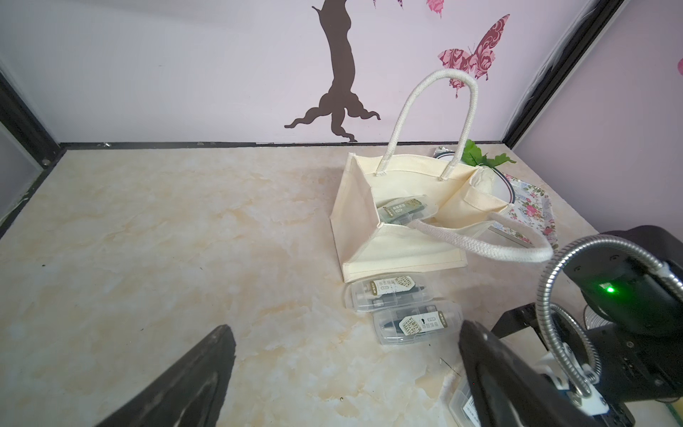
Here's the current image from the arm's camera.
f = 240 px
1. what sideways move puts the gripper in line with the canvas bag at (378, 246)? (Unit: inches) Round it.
Right 2 inches
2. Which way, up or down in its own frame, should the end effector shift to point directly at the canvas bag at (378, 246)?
Down
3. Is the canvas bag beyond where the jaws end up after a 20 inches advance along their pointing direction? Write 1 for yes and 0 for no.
0
